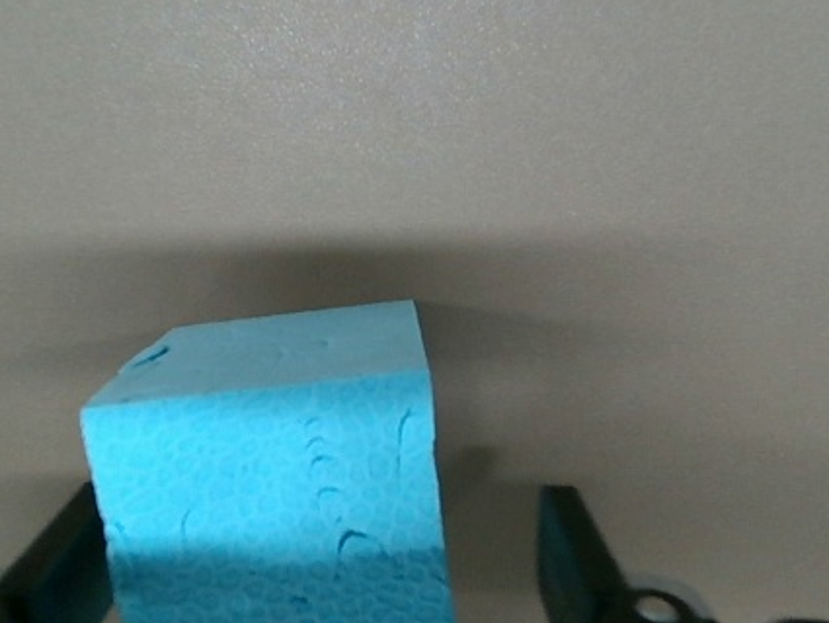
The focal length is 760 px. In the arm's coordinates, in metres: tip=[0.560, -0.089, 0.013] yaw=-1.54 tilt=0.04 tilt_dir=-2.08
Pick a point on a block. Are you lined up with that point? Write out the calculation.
Block: at (268, 506)
Where the gripper would land: (333, 507)
Error right in the image ~ -0.009 m
Error up in the image ~ 0.019 m
Image right, in the arm's axes = (cos(yaw), sin(yaw)) = (cos(-1.54), sin(-1.54)) = (0.031, -1.000)
Image up, in the arm's axes = (-sin(yaw), cos(yaw)) = (1.000, 0.031)
Move = error right * image right + error up * image up = -0.009 * (0.031, -1.000) + 0.019 * (1.000, 0.031) = (0.019, 0.010) m
Goal = tip + move = (0.560, -0.089) + (0.019, 0.010) = (0.579, -0.079) m
Length of the move = sqrt(0.019**2 + 0.010**2) = 0.021 m
Lined up (within 0.02 m)? 0.021 >= 0.02, so no
